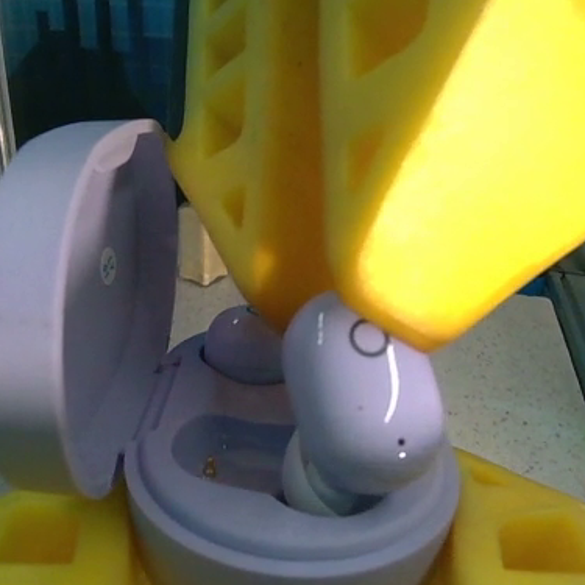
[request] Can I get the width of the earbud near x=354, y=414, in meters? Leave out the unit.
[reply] 0.014
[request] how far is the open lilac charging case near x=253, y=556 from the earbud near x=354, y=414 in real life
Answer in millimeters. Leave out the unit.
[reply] 22
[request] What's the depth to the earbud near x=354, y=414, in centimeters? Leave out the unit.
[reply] 5.7
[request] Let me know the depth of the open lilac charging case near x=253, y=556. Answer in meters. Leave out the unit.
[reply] 0.065
